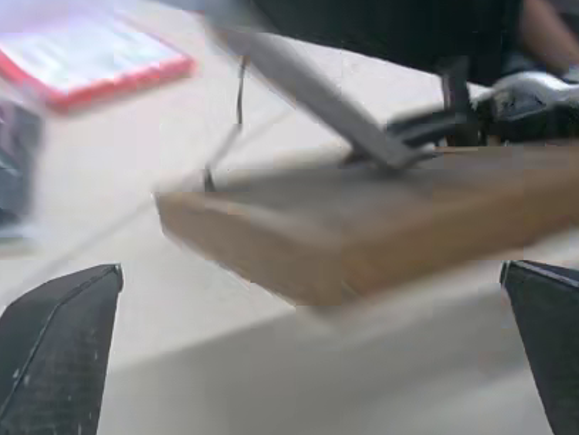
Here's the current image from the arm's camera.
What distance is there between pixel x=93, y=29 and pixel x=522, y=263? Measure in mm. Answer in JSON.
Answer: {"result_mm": 707}
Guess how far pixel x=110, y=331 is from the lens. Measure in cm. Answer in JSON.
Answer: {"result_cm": 9.3}
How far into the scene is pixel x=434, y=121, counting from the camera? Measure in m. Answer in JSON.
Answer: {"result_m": 0.307}
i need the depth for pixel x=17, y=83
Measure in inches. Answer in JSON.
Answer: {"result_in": 23.6}
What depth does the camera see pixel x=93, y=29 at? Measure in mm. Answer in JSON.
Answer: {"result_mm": 699}
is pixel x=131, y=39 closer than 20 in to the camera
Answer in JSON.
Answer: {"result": false}
